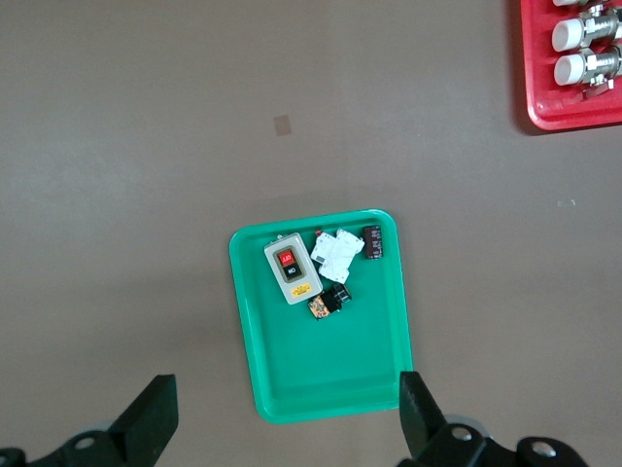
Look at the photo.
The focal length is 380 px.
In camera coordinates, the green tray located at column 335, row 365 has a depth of 637 mm.
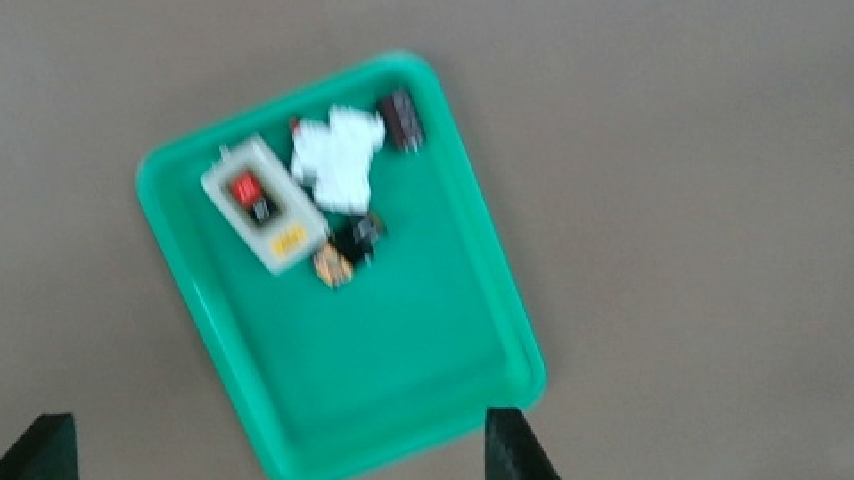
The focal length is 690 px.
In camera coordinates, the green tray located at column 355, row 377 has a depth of 623 mm.
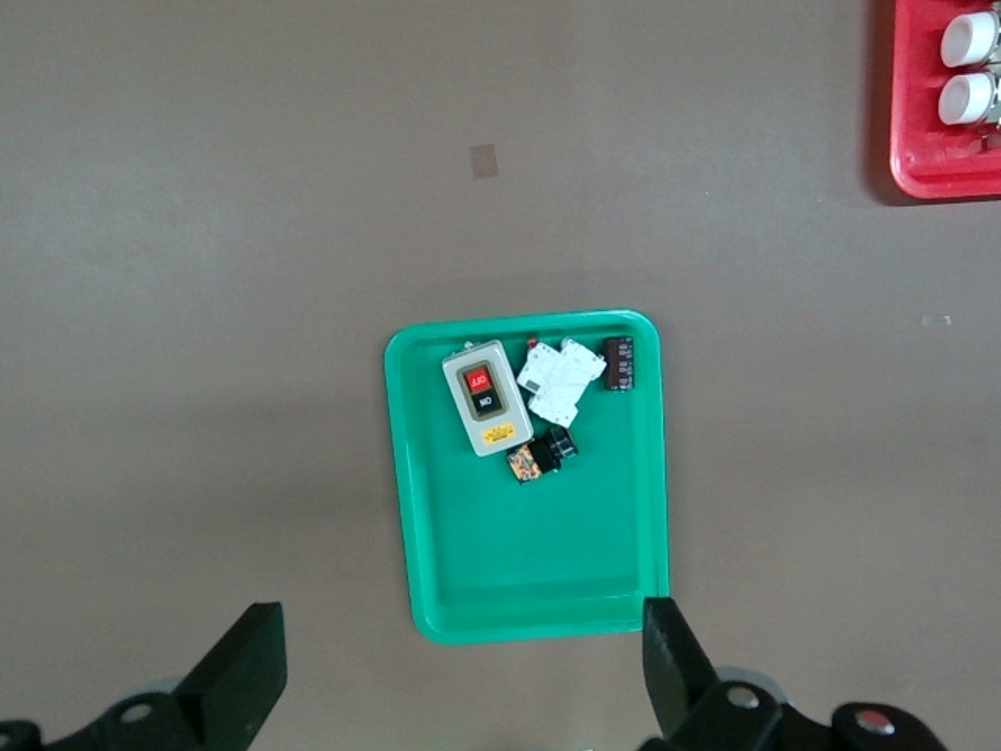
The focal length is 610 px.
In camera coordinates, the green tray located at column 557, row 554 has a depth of 638 mm.
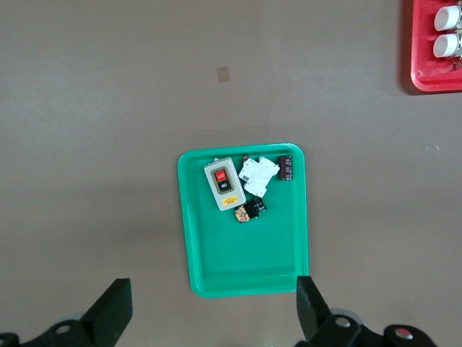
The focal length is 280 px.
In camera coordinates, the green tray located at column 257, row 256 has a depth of 638 mm.
